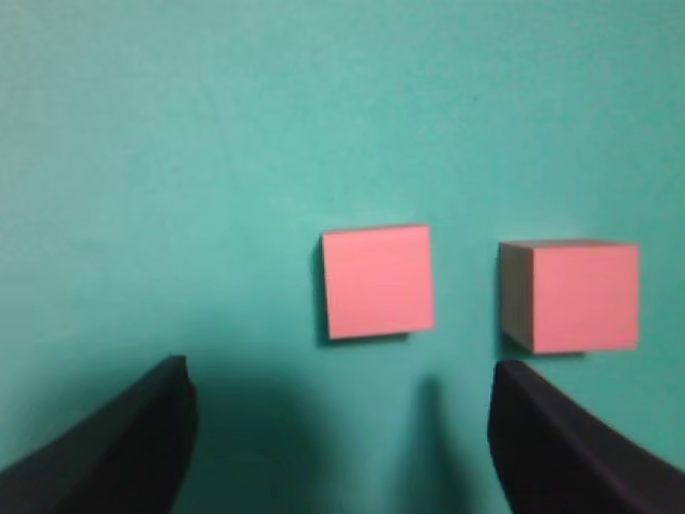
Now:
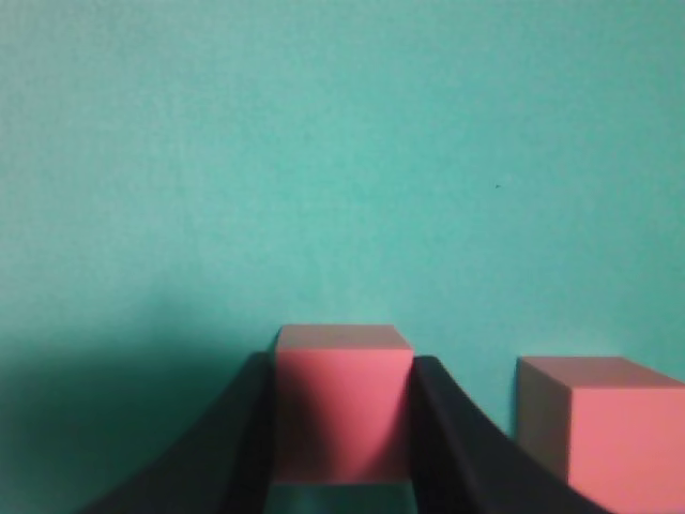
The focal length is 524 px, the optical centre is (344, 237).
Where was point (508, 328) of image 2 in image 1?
[491, 218]
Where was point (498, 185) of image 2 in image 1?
[479, 100]
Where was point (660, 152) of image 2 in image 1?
[617, 64]
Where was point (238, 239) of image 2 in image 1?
[267, 155]
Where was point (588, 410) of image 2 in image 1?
[547, 267]
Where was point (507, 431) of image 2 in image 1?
[492, 301]
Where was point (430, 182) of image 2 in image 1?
[422, 100]
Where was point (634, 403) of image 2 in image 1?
[584, 259]
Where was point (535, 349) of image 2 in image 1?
[514, 235]
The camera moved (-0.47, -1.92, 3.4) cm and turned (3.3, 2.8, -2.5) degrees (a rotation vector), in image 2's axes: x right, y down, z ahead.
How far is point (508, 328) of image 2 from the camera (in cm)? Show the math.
In image 1: (491, 218)
Lens distortion: small
Without the rotation = (491, 218) rotated by (-3.3, -2.8, 2.5) degrees = (464, 254)
Parallax in y = 254 - 328 = -74 px
Pixels from centre = 254 - 237 = 17 px
Depth = (focal length · move down - pixels from centre · move ahead) / parallax = (524 · (-1.92) - 17 · 3.4) / (-74) = (-1006.08 - 57.8) / (-74) = -1063.88 / (-74) = 14.4 cm
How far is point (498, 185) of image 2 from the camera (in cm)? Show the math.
In image 1: (479, 100)
Lens distortion: small
Without the rotation = (479, 100) rotated by (-3.3, -2.8, 2.5) degrees = (455, 138)
Parallax in y = 138 - 185 = -47 px
Pixels from centre = 138 - 237 = -99 px
Depth = (focal length · move down - pixels from centre · move ahead) / parallax = (524 · (-1.92) - (-99) · 3.4) / (-47) = (-1006.08 - (-336.6)) / (-47) = -669.48 / (-47) = 14.2 cm
